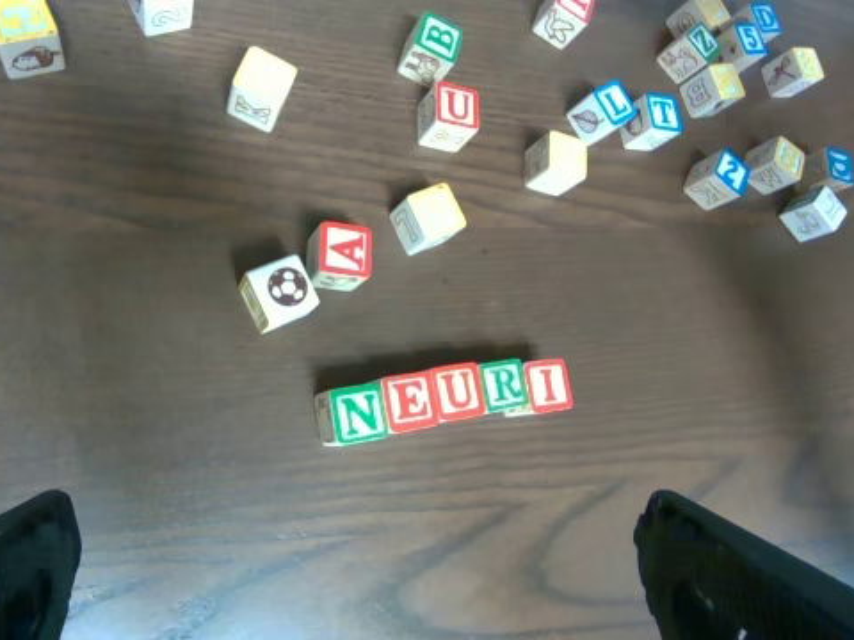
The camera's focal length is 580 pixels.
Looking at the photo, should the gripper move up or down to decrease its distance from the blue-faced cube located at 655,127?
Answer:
up
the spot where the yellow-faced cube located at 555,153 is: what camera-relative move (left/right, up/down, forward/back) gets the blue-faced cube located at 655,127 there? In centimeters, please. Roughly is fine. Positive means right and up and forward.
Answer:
[-9, -3, -4]
